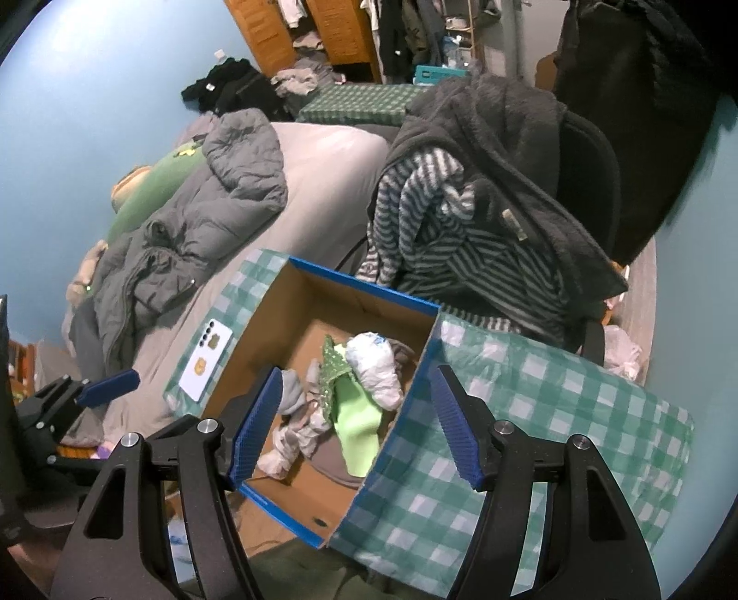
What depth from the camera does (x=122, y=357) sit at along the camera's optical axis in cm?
86.1

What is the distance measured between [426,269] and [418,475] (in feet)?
1.300

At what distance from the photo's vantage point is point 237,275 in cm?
55.5

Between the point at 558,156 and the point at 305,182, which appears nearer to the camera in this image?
the point at 558,156

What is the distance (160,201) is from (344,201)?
0.966 metres

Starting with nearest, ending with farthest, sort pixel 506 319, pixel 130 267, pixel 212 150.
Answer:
pixel 506 319 < pixel 130 267 < pixel 212 150

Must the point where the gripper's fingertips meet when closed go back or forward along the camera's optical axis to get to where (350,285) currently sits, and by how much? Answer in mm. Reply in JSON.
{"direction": "forward", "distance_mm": 234}

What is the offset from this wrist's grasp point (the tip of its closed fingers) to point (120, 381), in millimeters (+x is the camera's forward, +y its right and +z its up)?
(28, -185, -27)

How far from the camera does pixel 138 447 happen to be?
65 mm

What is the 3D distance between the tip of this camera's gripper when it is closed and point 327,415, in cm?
21.9

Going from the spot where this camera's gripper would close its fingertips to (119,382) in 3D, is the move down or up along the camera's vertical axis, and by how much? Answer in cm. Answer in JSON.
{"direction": "down", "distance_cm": 2.8}

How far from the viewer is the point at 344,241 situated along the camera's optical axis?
3.700ft

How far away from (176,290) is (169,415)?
436 mm

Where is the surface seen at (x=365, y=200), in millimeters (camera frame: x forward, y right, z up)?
(1134, 33, 409)

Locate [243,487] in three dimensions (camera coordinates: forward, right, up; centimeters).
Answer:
(26.8, -13.7, -22.7)

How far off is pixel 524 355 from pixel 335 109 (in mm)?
1688

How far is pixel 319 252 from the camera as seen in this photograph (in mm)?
1036

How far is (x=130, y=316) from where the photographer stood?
33.48 inches

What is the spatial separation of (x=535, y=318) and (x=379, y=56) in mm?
2077

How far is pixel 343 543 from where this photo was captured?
29.3 centimetres

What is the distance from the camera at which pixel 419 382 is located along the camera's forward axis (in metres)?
0.339

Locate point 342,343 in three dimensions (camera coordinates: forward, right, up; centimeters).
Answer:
(43.3, -2.3, -6.8)

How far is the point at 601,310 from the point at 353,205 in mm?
933

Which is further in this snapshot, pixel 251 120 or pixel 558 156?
pixel 251 120

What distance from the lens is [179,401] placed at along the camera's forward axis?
46.1 cm

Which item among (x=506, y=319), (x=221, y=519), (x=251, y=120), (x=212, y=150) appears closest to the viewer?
(x=221, y=519)

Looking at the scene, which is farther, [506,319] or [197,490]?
[506,319]
